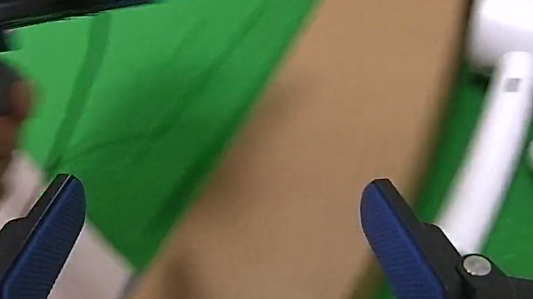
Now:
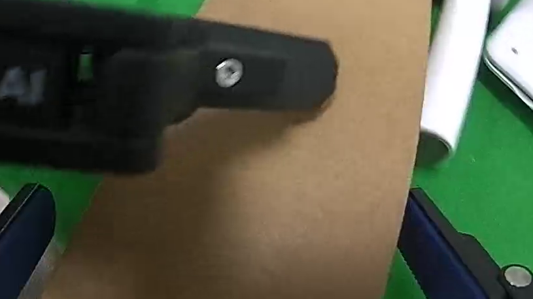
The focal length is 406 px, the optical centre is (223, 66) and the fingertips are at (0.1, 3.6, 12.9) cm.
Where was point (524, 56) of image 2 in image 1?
out of view
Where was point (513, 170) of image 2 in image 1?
out of view
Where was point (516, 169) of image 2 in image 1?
out of view
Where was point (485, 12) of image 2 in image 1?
[529, 114]
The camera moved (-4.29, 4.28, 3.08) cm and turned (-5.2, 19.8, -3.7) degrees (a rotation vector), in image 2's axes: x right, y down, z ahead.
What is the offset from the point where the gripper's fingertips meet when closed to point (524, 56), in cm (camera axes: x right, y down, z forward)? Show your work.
Same point in image 1: out of view, so can't triangulate
Depth ≈ 16.4 cm
Right of the camera ≈ 15.3 cm
Down from the camera ≈ -0.5 cm
Offset = (right, down, depth) - fingertips = (15.3, -0.5, 16.4) - (0.1, 3.6, 12.9) = (15.2, -4.1, 3.5) cm
Between the fingers? no
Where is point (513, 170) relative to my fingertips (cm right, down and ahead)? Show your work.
Same point in image 1: out of view, so can't triangulate
Depth ≈ 15.3 cm
Right of the camera ≈ 13.9 cm
Down from the camera ≈ 5.0 cm
Offset = (right, down, depth) - fingertips = (13.9, 5.0, 15.3) - (0.1, 3.6, 12.9) = (13.8, 1.4, 2.4) cm
Between the fingers? no
